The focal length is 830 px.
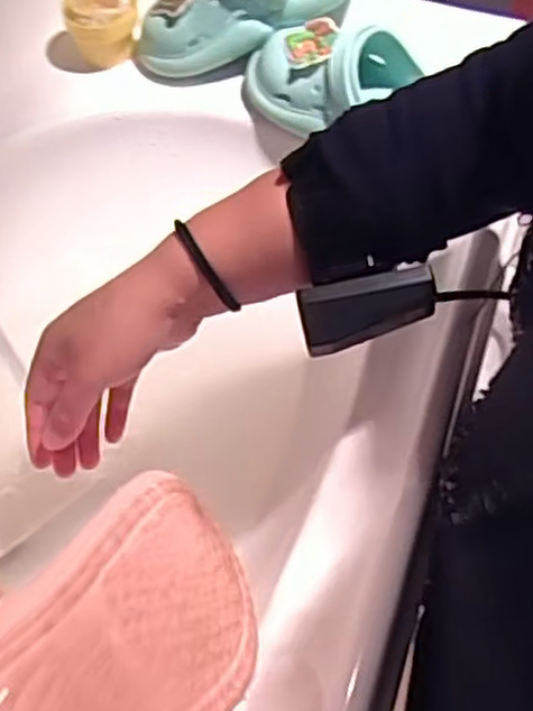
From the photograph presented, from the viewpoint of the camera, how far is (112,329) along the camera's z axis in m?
0.426

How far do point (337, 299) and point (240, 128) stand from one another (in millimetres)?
298

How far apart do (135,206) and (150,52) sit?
0.433 ft

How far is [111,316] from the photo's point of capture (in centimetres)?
42.7

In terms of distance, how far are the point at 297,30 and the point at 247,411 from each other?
0.983 feet

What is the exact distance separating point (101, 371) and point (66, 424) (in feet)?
0.123

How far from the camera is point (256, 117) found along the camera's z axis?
64.9 centimetres

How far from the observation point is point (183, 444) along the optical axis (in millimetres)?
596

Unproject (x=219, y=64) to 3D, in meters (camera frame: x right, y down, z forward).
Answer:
(-0.039, -0.240, 0.663)

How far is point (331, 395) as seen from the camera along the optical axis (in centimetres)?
62.0

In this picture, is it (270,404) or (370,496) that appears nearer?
(370,496)

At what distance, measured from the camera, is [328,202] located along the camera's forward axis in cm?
40.6

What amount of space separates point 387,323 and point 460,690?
18.8 cm

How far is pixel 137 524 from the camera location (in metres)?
0.321

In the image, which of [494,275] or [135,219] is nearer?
[494,275]

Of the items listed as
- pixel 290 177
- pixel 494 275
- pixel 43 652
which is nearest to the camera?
pixel 43 652

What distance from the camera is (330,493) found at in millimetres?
470

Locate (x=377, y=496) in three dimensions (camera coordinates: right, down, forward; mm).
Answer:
(57, 71, 447)

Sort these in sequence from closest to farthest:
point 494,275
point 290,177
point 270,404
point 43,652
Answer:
point 43,652
point 290,177
point 494,275
point 270,404

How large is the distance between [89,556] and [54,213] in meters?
0.397

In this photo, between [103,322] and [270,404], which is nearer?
[103,322]

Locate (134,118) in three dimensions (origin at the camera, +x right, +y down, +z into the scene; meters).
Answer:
(-0.107, -0.192, 0.655)

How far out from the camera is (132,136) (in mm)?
655
